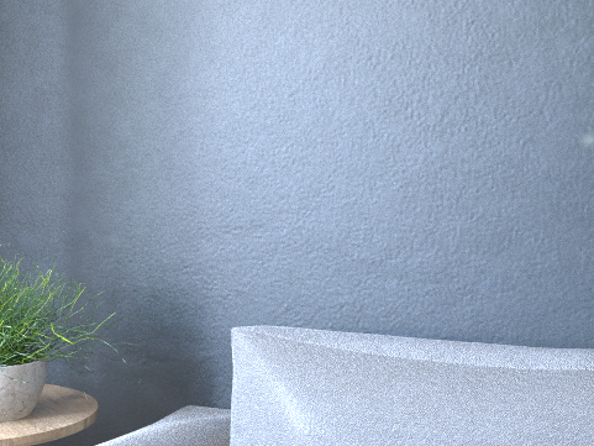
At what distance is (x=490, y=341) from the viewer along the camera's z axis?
208 cm

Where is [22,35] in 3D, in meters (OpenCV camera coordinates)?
(-0.63, -0.43, 2.45)

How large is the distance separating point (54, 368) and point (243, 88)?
0.78 meters

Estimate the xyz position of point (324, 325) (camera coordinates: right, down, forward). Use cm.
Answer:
(5, 20, 220)

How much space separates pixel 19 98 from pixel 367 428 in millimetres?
1188

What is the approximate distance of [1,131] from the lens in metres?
2.48

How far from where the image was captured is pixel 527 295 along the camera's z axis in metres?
2.05

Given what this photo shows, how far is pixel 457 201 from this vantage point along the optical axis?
209 cm

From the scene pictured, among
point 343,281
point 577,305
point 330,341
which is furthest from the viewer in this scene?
point 343,281

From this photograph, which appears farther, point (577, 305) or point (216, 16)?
point (216, 16)

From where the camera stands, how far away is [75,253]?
2.42 m

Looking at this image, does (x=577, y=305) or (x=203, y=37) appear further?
(x=203, y=37)

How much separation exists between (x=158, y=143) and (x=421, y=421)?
896 millimetres

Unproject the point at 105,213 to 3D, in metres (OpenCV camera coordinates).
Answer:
(-0.42, -0.02, 2.39)

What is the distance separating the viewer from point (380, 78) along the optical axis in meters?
2.14

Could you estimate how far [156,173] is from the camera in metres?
2.34

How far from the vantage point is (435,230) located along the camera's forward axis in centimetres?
211

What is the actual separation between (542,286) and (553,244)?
0.08 metres

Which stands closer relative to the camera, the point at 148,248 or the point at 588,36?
the point at 588,36

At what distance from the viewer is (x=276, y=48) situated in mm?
2218

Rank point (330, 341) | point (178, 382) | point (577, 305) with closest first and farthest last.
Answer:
point (330, 341), point (577, 305), point (178, 382)

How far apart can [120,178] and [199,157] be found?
200mm

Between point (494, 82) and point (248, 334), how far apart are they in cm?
65
